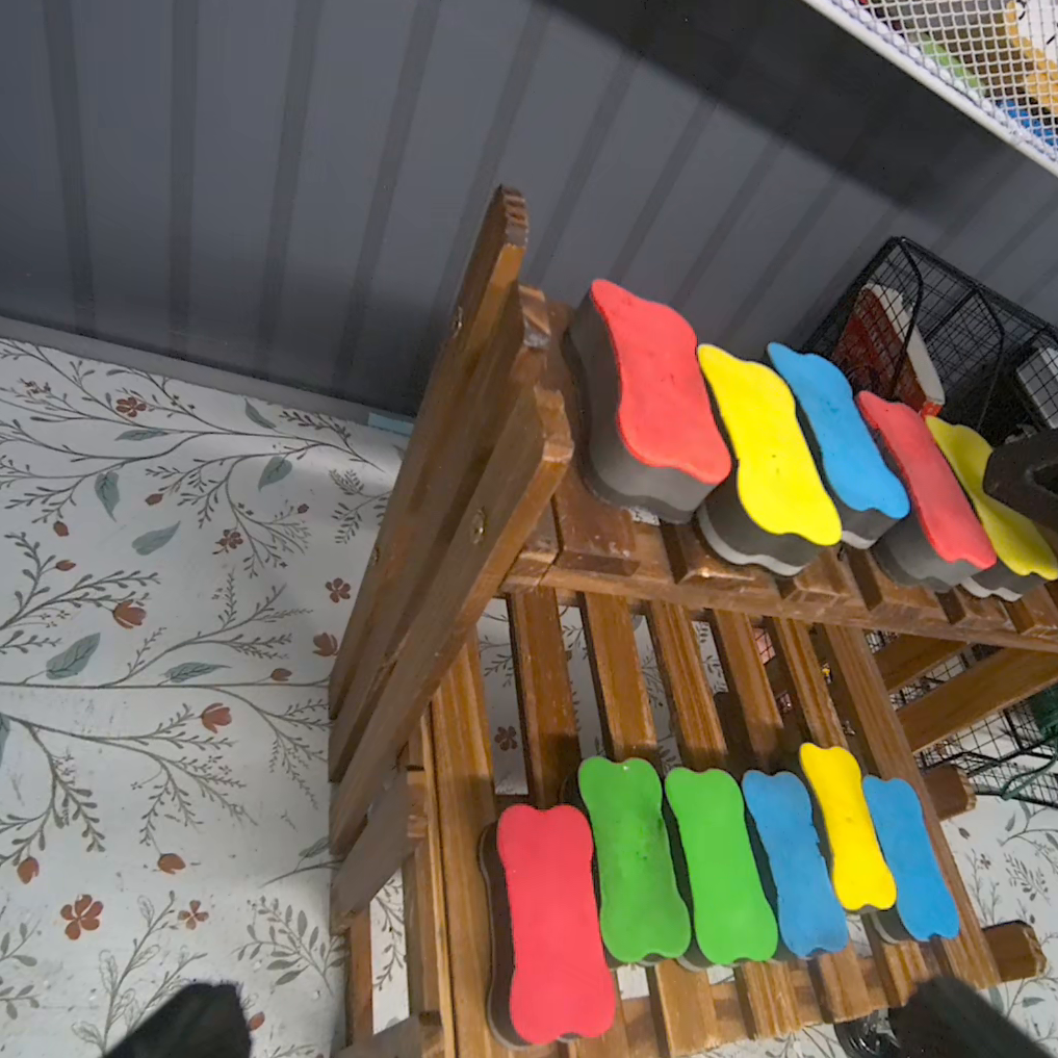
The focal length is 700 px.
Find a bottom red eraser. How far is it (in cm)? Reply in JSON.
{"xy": [560, 985], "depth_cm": 22.0}
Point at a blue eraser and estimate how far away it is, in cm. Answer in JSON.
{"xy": [775, 794], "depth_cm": 30.0}
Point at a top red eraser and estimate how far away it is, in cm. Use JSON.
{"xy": [664, 413], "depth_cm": 18.3}
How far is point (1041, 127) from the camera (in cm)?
33.6
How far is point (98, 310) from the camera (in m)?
0.480
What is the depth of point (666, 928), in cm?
24.7
